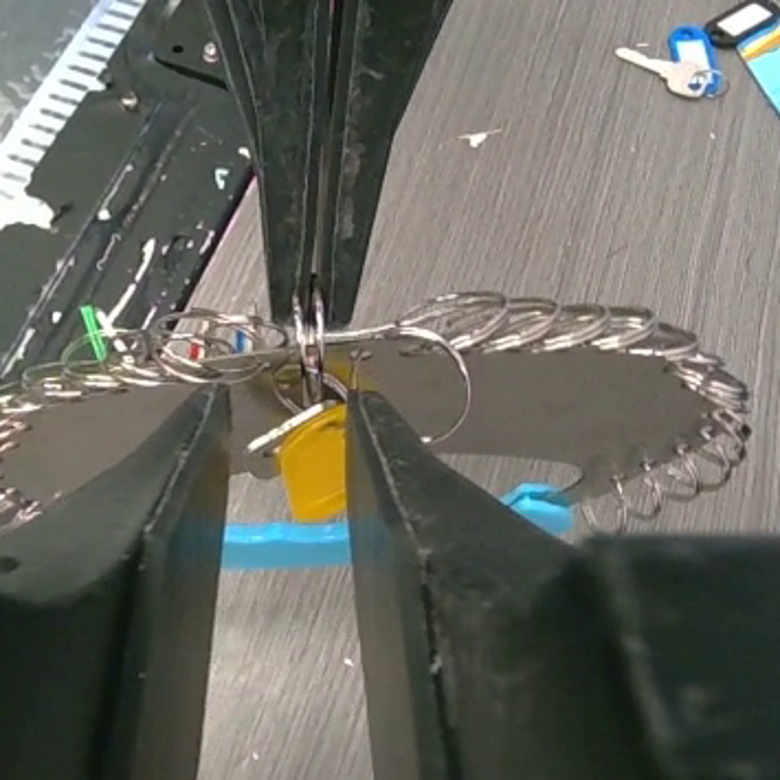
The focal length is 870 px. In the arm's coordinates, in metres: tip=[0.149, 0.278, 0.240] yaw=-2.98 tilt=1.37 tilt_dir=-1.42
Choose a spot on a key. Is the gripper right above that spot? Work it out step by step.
Key: at (688, 80)
Going straight down, the gripper lands at: (281, 444)
Offset right in the image ≈ 0.231 m
Offset up in the image ≈ 0.278 m
Image right, in the arm's axes = (cos(yaw), sin(yaw)) = (cos(-2.98), sin(-2.98)) = (-0.987, -0.161)
Image up, in the arm's axes = (-sin(yaw), cos(yaw)) = (0.161, -0.987)
Move = offset right × image right + offset up × image up = 0.231 × (-0.987, -0.161) + 0.278 × (0.161, -0.987) = (-0.183, -0.312) m
New position = tip + move = (0.149, 0.278) + (-0.183, -0.312) = (-0.034, -0.034) m
Length of the move = √((-0.183)² + (-0.312)²) = 0.362 m
Lined up (within 0.02 m)? 0.362 ≥ 0.02, so no
